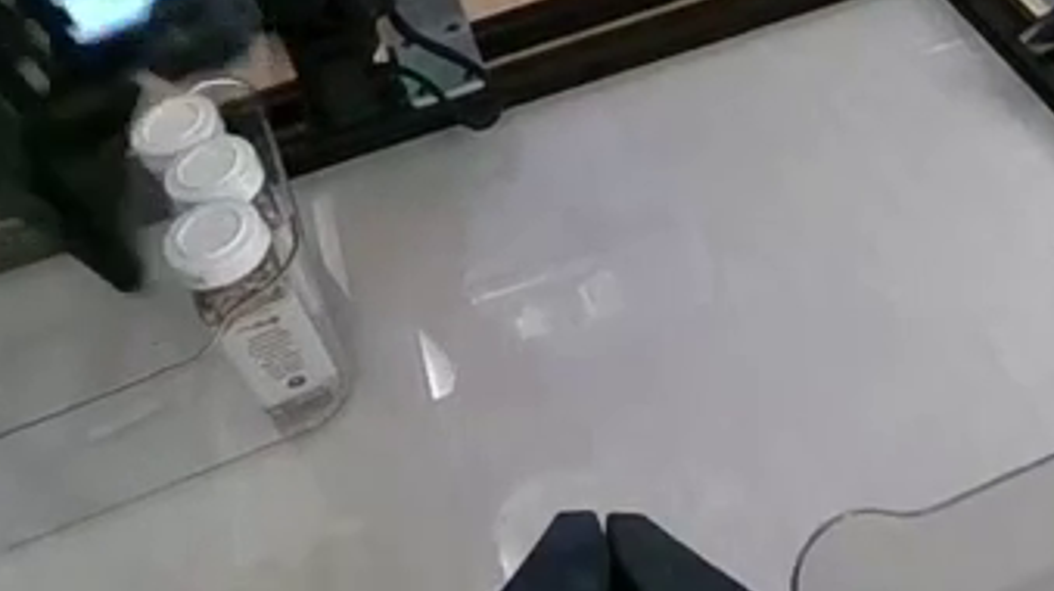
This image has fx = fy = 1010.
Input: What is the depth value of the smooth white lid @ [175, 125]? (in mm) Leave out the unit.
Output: 498
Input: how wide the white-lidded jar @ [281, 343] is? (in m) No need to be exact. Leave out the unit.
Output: 0.04
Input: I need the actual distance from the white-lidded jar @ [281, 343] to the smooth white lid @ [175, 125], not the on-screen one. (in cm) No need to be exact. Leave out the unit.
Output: 13
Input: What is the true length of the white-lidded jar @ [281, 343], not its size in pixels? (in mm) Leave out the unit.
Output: 121
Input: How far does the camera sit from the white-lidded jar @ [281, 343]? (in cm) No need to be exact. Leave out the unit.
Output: 48
